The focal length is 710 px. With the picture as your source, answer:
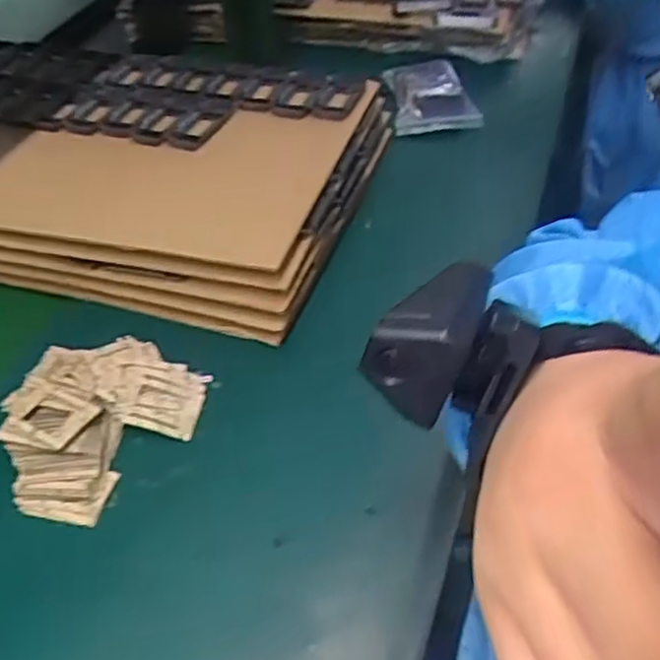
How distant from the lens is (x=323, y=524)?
44.2 cm

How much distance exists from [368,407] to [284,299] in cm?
10.1

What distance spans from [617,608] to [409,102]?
0.663m

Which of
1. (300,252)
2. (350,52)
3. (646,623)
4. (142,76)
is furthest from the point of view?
(350,52)

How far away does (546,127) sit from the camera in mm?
753

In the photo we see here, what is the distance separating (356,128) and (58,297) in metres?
0.311

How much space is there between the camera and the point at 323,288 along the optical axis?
0.584 meters

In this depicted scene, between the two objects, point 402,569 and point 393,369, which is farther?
point 402,569

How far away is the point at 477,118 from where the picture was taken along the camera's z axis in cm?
72.3

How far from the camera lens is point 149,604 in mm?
410

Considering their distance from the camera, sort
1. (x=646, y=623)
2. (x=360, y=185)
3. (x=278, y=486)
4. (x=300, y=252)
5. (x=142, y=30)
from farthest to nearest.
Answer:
(x=142, y=30) > (x=360, y=185) > (x=300, y=252) > (x=278, y=486) > (x=646, y=623)

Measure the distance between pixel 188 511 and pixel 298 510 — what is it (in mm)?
70

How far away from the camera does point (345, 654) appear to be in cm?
38.4

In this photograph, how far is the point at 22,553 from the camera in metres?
0.433

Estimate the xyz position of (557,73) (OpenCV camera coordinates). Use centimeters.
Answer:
(25.5, -28.8, 79.3)

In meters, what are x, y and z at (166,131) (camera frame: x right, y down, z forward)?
(-0.150, -0.183, 0.650)

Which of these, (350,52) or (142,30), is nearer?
(350,52)

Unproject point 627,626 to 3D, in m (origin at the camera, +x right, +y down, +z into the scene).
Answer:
(0.058, 0.058, 0.138)

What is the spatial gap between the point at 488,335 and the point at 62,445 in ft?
1.132

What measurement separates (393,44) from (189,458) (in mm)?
567

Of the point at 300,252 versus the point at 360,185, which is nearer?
the point at 300,252

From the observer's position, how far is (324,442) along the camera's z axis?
1.622ft

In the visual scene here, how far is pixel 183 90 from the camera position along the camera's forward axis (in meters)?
0.709
